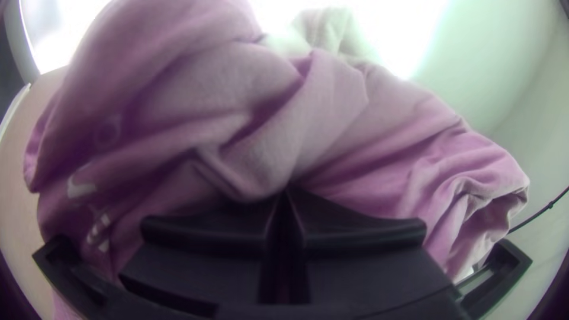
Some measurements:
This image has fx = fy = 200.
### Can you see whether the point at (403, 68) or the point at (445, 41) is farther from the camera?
Farther: the point at (403, 68)

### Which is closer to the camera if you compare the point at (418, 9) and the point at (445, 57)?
Going with the point at (418, 9).

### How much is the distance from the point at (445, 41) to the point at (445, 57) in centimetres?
Best guess: 7.2 cm.

